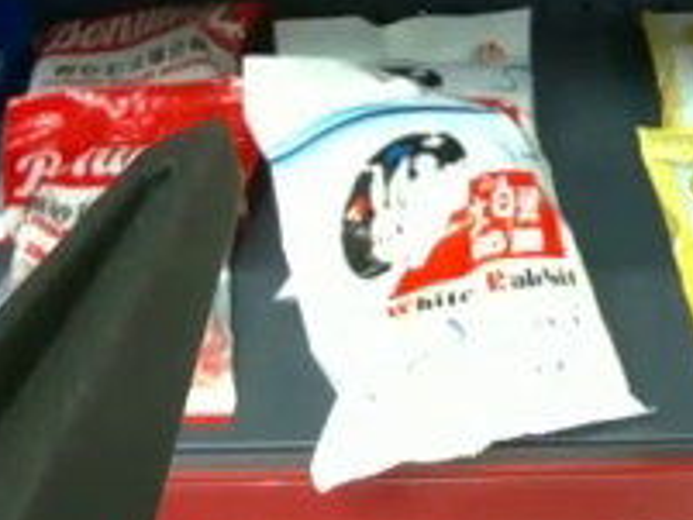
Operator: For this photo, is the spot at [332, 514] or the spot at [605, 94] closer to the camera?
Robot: The spot at [332, 514].
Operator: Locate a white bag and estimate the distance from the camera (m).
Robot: [425, 249], 0.466 metres
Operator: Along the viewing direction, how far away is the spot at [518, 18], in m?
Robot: 0.593 metres.
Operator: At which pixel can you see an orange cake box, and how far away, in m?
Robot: I can't answer that: there isn't an orange cake box in the photo.
